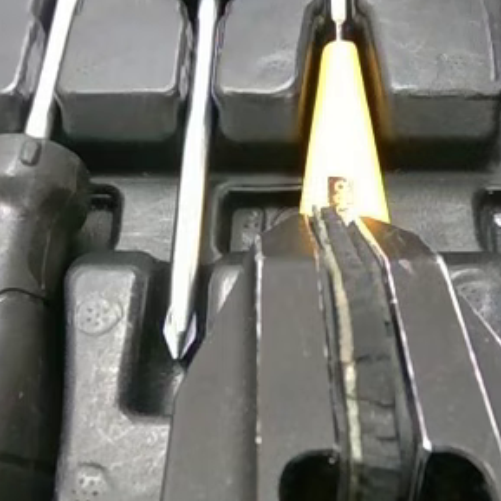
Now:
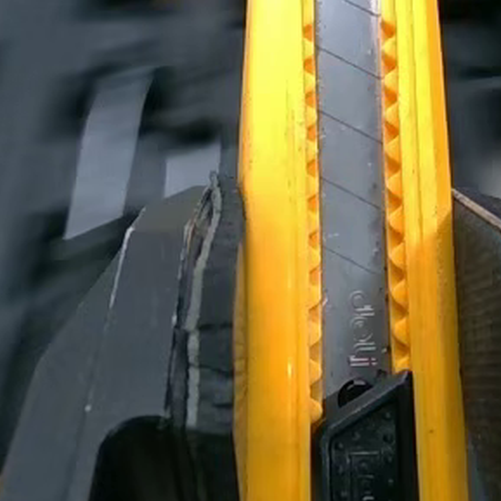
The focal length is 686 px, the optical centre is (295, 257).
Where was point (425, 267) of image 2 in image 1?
moved
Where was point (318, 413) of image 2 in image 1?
moved
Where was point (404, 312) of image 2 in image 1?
moved
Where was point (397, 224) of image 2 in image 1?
moved
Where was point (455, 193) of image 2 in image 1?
on the gripper
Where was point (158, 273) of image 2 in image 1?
on the gripper
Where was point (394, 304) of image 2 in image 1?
moved
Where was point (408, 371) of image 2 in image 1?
moved
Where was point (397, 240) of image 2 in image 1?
moved
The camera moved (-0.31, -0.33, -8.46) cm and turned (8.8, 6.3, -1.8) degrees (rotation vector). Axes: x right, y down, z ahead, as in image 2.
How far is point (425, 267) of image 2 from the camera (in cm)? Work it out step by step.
In image 1: it moved, so can't triangulate
Depth ~ 8.6 cm
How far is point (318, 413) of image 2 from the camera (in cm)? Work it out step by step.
In image 1: it moved, so can't triangulate
Depth ~ 8.3 cm
